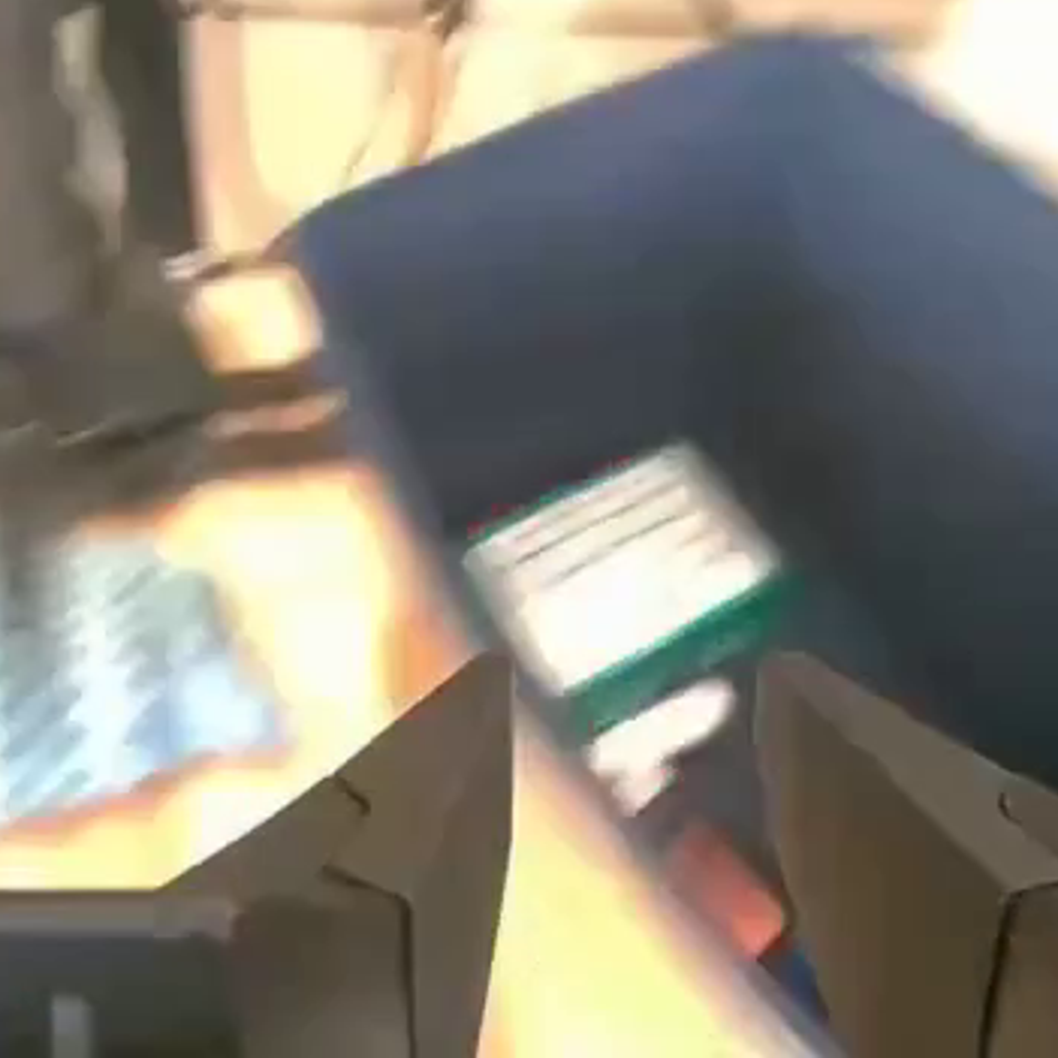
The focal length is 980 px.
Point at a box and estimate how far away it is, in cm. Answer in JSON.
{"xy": [631, 592], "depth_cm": 53.3}
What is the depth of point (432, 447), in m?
0.496
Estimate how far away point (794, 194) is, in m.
0.475
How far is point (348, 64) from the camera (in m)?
1.938
